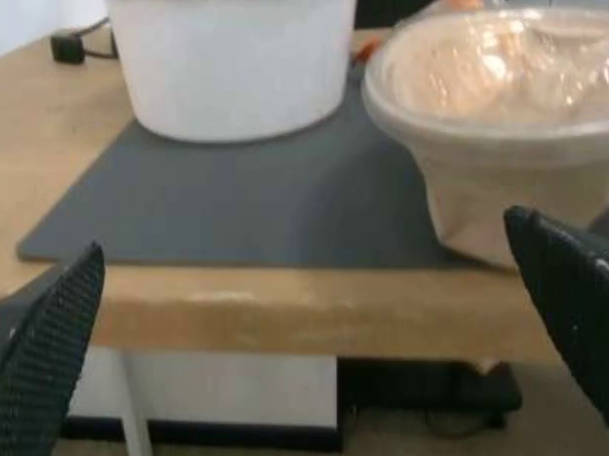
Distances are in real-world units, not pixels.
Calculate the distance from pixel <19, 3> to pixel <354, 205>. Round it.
0.80 metres.
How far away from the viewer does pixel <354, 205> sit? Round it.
0.29 metres.
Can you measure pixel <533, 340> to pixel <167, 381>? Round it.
0.99 metres.
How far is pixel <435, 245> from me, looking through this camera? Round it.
0.25 metres.
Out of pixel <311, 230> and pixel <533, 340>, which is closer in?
Pixel <533, 340>.
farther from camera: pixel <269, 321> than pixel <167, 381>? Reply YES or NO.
NO.
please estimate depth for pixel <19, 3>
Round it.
0.81 metres.
